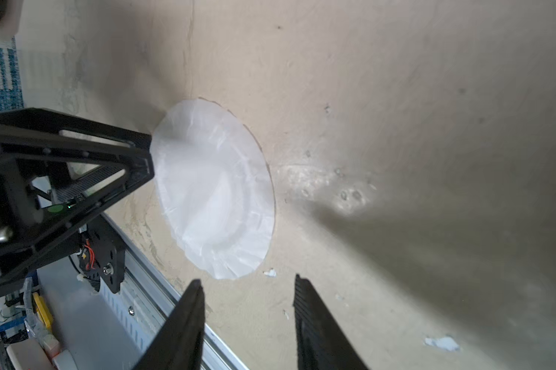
Q: Is the paper at 218,189 inside 1 inch of the manipulator's finger tips?
A. Yes B. No
A: B
